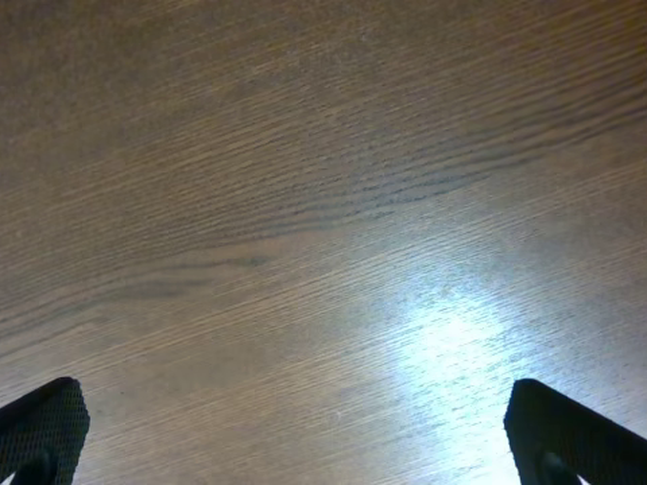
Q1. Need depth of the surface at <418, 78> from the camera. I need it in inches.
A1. 9.2 inches

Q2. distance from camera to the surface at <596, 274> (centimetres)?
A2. 28.6 centimetres

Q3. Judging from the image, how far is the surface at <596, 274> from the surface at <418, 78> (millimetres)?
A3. 170 millimetres

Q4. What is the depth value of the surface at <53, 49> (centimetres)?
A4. 20.1 centimetres

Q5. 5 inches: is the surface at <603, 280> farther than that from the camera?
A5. yes

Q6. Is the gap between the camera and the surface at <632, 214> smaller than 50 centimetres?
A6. yes

